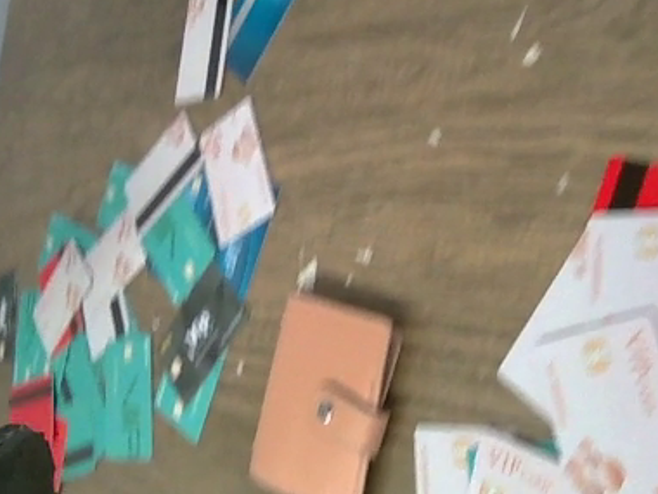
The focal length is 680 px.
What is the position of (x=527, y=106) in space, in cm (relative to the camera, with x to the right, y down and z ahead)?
(9.5, -6.7, 31.8)

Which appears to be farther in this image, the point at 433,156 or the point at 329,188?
the point at 329,188

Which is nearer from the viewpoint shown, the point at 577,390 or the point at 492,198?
the point at 577,390

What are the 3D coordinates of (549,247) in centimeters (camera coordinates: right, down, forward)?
(10.0, 0.0, 30.2)

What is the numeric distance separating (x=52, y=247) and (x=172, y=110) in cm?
18.8

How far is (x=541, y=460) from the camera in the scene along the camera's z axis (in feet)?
0.949

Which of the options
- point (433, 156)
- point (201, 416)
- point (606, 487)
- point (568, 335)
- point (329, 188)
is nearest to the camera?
point (606, 487)

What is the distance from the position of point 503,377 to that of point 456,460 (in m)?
0.047

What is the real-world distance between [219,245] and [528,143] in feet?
0.733

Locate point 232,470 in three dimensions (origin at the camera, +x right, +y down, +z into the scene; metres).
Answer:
(-0.059, 0.137, 0.422)

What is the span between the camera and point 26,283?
629mm

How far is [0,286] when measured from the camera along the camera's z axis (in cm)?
66.4

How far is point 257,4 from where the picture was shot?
18.13 inches

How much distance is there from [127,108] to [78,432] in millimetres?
260

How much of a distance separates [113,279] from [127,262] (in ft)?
0.070

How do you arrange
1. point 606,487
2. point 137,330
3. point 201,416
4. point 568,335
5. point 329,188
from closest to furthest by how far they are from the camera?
point 606,487 → point 568,335 → point 329,188 → point 201,416 → point 137,330

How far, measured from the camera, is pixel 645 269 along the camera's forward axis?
0.270 m

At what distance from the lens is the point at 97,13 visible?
60.9 centimetres

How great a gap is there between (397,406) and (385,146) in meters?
0.139

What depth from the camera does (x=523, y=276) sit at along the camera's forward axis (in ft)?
1.015

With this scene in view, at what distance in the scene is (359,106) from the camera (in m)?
0.388

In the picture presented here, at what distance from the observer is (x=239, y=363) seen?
42.9 centimetres
